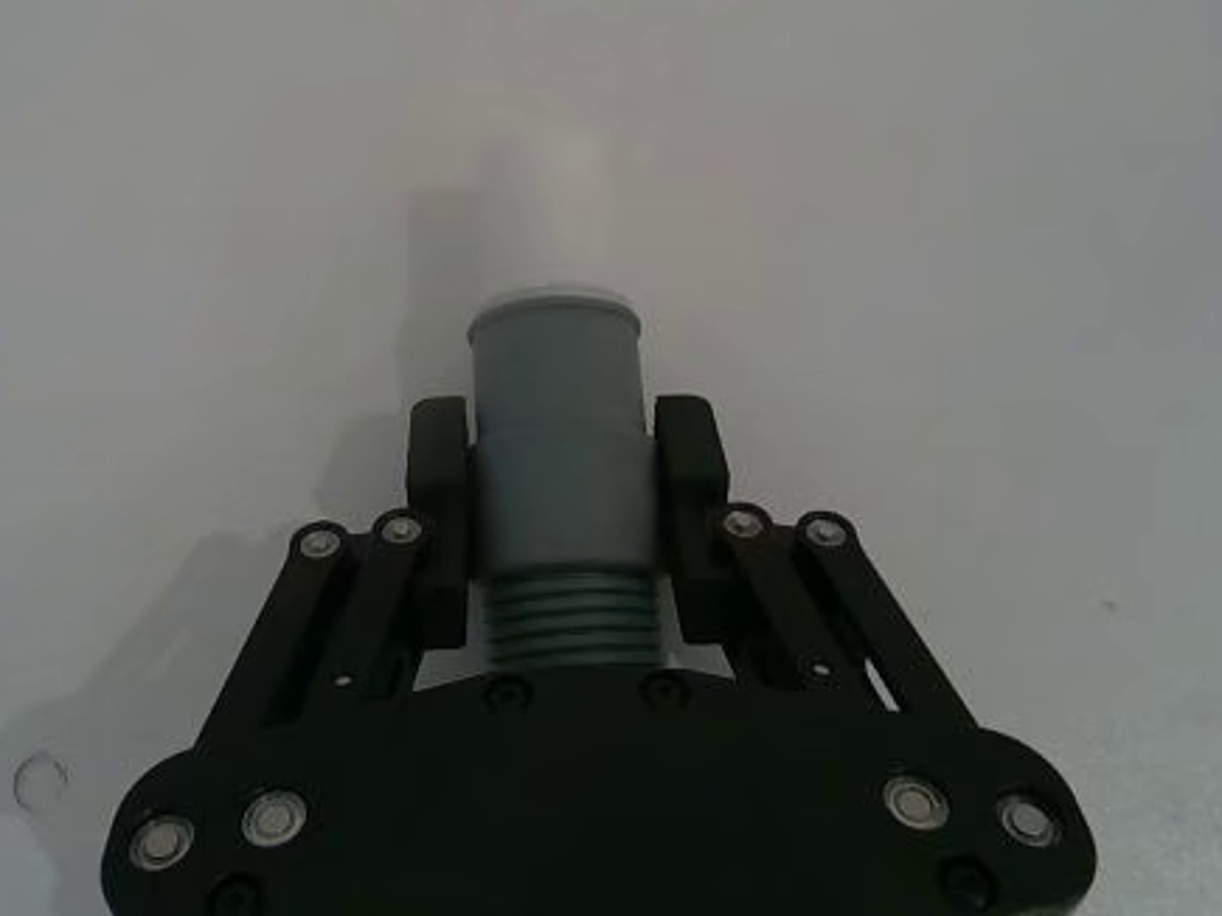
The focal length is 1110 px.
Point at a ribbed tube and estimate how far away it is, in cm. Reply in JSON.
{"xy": [591, 616], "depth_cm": 14.6}
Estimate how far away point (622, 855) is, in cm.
9.4
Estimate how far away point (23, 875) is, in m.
0.161
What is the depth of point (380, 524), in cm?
14.9
